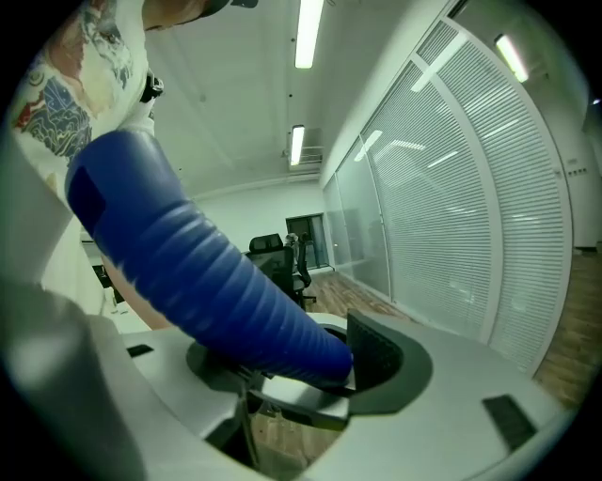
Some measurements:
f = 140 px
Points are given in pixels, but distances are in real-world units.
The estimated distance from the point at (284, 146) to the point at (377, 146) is 2.99 m.
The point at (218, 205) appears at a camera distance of 4.43 m.
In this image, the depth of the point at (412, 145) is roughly 1.07 m.
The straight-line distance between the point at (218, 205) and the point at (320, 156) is 3.71 m.
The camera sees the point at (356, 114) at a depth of 1.72 m.
